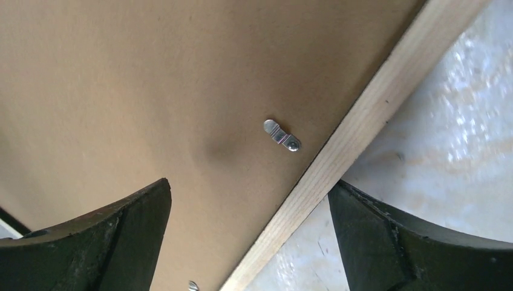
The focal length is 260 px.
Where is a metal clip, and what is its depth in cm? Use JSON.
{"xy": [281, 134], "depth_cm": 14.3}
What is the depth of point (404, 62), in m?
0.11
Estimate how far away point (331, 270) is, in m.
0.18
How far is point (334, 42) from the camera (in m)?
0.12
